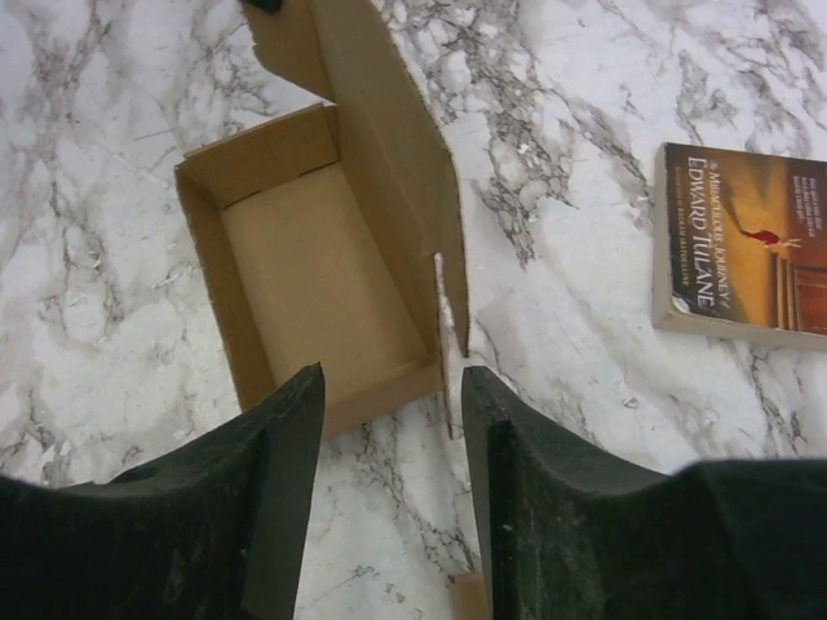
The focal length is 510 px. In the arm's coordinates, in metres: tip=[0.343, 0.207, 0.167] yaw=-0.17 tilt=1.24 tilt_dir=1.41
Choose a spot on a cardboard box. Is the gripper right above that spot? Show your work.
Cardboard box: at (323, 209)
Going straight down, the gripper lands at: (405, 437)
Gap right in the picture ≈ -0.055 m
Gap up in the picture ≈ 0.149 m
Picture right, in the arm's axes = (cos(yaw), sin(yaw)) = (cos(-0.17), sin(-0.17)) = (0.986, -0.169)
Picture up, in the arm's axes = (-sin(yaw), cos(yaw)) = (0.169, 0.986)
Move = gap right * picture right + gap up * picture up = -0.055 * (0.986, -0.169) + 0.149 * (0.169, 0.986) = (-0.029, 0.156) m
New position = tip + move = (0.343, 0.207) + (-0.029, 0.156) = (0.314, 0.363) m
Length of the move = sqrt((-0.029)^2 + 0.156^2) = 0.159 m
Lined up (within 0.02 m)? 0.159 >= 0.02, so no
